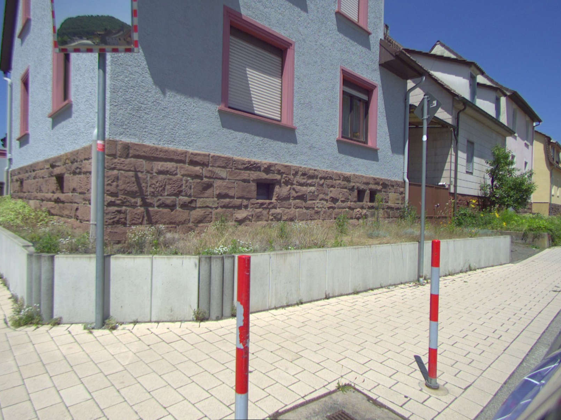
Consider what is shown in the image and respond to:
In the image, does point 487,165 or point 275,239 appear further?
point 487,165

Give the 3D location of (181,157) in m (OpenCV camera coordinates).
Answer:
(-1.54, -0.78, 5.27)

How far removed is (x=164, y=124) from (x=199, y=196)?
1.19m

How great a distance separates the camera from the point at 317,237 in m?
5.39

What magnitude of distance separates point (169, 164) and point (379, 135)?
21.7 ft

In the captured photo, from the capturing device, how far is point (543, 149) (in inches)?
1290

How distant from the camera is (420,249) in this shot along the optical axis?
637 cm

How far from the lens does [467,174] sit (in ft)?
49.9

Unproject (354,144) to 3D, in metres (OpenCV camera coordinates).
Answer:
(1.85, -1.61, 8.94)

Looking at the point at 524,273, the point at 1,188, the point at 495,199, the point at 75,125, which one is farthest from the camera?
the point at 495,199

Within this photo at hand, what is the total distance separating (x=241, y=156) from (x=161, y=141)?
1.57m

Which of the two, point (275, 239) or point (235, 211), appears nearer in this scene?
point (275, 239)

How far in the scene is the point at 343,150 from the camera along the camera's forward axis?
8581 mm

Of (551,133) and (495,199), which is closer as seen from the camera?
(495,199)

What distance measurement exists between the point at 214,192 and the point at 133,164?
144cm

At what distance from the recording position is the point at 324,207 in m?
7.99

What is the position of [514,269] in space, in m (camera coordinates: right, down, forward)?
(4.96, 1.23, 7.83)

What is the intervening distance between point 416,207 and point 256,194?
615 cm

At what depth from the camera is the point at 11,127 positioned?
1062 cm

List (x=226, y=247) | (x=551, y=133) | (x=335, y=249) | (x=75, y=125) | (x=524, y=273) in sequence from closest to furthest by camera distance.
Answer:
1. (x=226, y=247)
2. (x=335, y=249)
3. (x=75, y=125)
4. (x=524, y=273)
5. (x=551, y=133)

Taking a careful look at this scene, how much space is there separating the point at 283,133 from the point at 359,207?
3.16 metres

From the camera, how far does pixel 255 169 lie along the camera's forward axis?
21.2 ft

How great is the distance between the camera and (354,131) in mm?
9682
